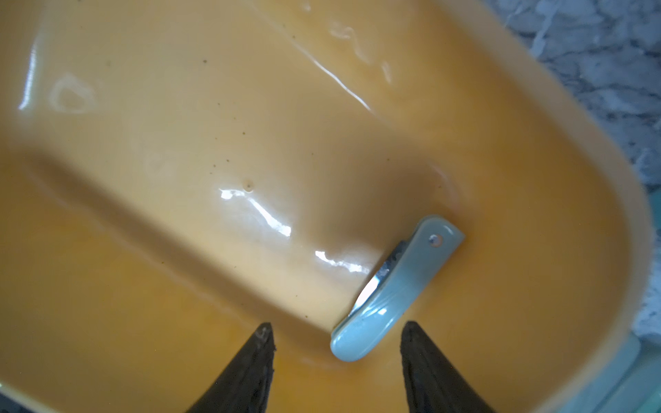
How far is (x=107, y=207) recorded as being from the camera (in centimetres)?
12.3

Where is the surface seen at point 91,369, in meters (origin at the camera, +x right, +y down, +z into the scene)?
(-0.095, 0.061, 0.092)

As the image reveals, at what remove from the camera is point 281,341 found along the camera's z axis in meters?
0.14

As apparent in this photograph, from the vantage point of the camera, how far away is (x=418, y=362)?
8.1 cm

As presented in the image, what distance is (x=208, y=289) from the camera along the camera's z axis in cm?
13.4

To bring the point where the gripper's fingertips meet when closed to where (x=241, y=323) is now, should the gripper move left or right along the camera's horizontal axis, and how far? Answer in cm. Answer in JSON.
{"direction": "left", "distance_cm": 5.3}

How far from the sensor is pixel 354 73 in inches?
4.17

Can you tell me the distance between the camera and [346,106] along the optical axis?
110mm

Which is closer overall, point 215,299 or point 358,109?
point 358,109

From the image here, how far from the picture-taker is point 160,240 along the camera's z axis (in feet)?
0.42

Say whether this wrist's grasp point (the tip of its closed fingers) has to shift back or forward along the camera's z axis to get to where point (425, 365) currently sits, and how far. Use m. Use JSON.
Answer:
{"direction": "back", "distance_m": 0.020}

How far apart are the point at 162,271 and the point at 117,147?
6.4cm

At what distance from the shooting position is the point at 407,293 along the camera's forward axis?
0.13 meters

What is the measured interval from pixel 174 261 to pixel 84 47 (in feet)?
0.33

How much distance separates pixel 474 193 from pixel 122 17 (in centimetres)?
17.8

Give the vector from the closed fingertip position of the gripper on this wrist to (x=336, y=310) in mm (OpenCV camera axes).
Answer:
(3, 8, 44)

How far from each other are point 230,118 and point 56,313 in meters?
0.11

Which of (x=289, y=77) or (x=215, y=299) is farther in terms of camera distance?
(x=215, y=299)

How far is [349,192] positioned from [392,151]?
0.094 ft

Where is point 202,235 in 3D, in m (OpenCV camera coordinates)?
(-0.071, 0.015, 0.128)

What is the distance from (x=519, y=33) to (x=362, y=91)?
2.95 inches

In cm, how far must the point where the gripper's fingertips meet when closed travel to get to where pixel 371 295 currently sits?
4.5

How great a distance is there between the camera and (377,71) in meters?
0.10

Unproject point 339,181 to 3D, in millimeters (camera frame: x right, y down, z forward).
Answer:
(4, -11, 119)
